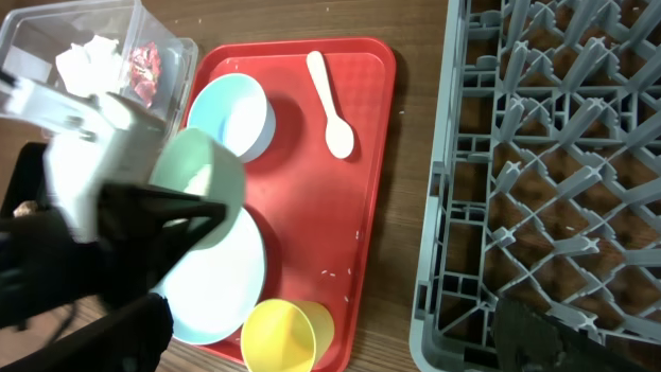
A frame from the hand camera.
Question: Checking: how far is the surface at (538, 219) from my camera right now?
A. 1.138 meters
B. 0.602 meters
C. 0.319 meters
D. 0.169 meters
Answer: C.

Question: When you look at this picture and think about how far things are from the camera, which would you say is nearer, the surface at (399, 172) or the surface at (80, 341)?
A. the surface at (80, 341)
B. the surface at (399, 172)
Answer: A.

Question: Give me the range from the camera to the surface at (562, 318).
A. 0.283 meters
B. 0.460 meters
Answer: A.

Question: What's the depth of the surface at (628, 349) in this frame?
A. 1.301 meters
B. 0.282 meters
C. 0.606 meters
D. 2.792 meters
Answer: B.

Question: So how far away from us is the surface at (476, 201) in this picture?
A. 0.720 meters
B. 0.347 meters
Answer: B.

